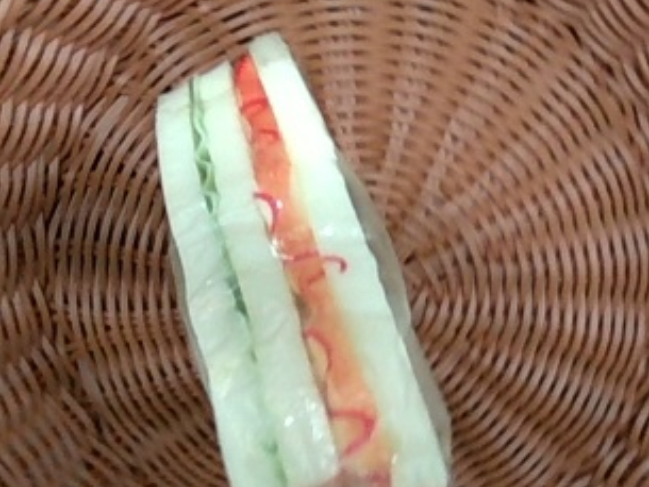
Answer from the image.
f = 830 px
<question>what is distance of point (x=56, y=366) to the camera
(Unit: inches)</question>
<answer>About 11.5 in</answer>
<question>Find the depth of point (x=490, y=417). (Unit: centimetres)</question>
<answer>About 29.5 cm</answer>
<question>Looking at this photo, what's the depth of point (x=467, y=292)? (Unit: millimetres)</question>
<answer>About 286 mm</answer>
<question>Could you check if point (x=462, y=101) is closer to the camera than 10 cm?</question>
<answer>Nope</answer>
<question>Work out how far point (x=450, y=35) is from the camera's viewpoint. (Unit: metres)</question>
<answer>About 0.273 m</answer>
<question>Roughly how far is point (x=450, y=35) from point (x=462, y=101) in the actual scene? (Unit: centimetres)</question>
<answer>About 2.2 cm</answer>
